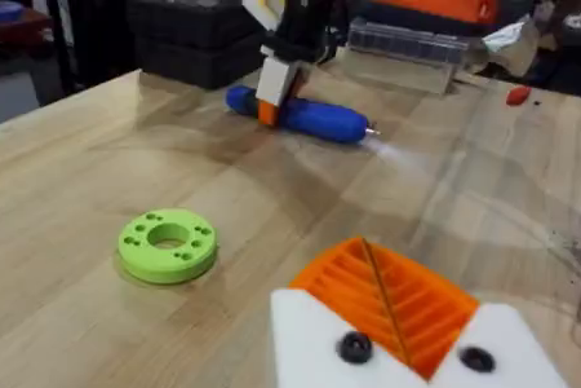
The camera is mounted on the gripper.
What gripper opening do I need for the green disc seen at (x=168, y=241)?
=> 87 mm
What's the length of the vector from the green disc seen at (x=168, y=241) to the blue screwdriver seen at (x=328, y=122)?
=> 283 mm
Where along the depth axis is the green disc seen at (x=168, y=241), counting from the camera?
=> 452 mm
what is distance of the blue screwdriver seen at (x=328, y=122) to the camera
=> 608 mm
